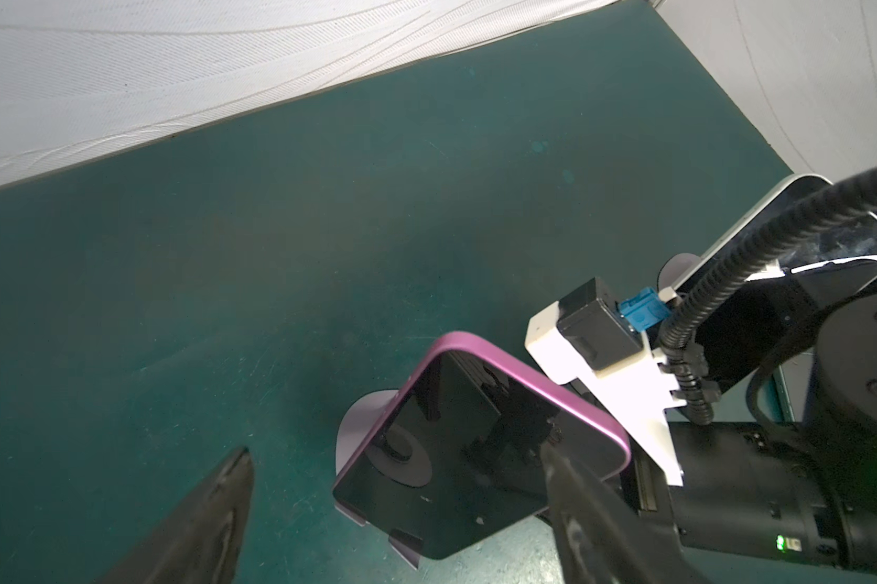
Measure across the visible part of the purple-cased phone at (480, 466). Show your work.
Actual span ≈ 7.0 cm
Opposite edges: (390, 401), (540, 510)
Span in the image = √((540 − 390)² + (510 − 401)²) = 185 px
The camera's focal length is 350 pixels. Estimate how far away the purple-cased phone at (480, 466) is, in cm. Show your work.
Depth = focal length × actual span ÷ span in the image = 350 × 7.0 ÷ 185 = 13.2 cm
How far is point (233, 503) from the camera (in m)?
0.08
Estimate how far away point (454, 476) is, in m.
0.14
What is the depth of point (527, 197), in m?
0.35
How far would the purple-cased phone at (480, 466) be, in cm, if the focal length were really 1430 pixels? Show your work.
Depth = focal length × actual span ÷ span in the image = 1430 × 7.0 ÷ 185 = 54.1 cm
